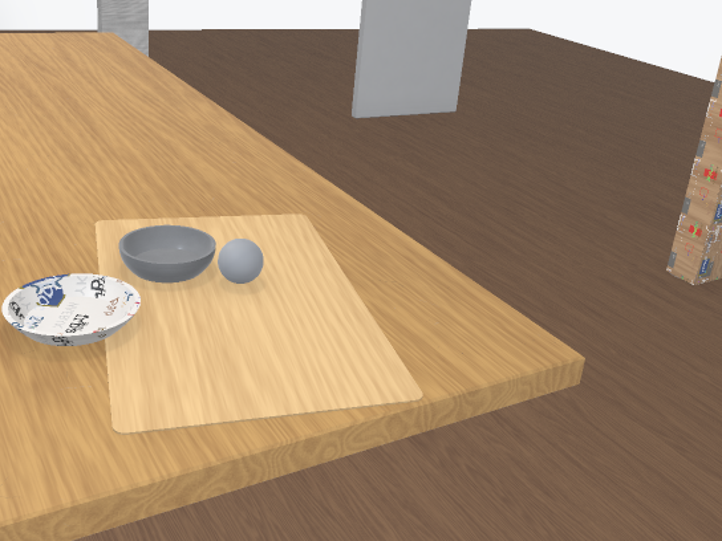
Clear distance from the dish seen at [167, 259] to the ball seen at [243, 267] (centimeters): 0.7
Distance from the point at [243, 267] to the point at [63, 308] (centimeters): 14.8
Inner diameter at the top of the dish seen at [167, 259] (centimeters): 7.8
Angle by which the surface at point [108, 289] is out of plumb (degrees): 38
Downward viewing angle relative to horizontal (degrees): 26
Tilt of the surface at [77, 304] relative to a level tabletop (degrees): 0
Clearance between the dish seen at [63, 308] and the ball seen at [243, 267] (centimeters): 7.8
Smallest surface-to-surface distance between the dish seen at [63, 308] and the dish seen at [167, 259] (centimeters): 2.7
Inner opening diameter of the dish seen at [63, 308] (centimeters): 9.2
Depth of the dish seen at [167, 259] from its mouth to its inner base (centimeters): 2.0
